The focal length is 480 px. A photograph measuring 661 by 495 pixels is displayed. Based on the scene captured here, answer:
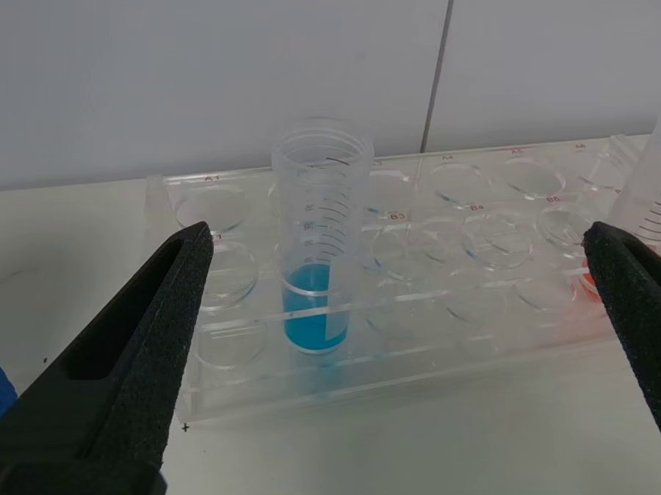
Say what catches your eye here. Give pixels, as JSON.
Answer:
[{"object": "blue tube", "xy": [319, 230]}]

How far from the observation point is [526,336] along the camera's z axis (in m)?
0.250

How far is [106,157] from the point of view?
0.999 ft

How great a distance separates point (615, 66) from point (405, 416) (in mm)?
297

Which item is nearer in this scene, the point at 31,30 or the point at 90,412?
the point at 90,412

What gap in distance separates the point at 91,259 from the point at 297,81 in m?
0.162

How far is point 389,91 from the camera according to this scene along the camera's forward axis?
308 mm

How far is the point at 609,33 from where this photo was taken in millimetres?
312

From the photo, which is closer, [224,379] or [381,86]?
[224,379]

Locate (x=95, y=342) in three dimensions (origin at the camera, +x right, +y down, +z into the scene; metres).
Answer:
(-0.038, 0.016, 0.079)

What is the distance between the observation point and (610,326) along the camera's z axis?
0.255m

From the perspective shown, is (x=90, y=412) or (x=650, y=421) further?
(x=650, y=421)

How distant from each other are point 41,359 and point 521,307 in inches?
9.65

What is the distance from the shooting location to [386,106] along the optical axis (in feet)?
1.036

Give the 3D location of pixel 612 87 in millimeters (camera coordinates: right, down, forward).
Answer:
(216, -123, 348)

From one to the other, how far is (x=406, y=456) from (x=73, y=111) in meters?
0.260

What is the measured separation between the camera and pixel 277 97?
0.296 m

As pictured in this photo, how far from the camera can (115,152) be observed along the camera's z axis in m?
0.303
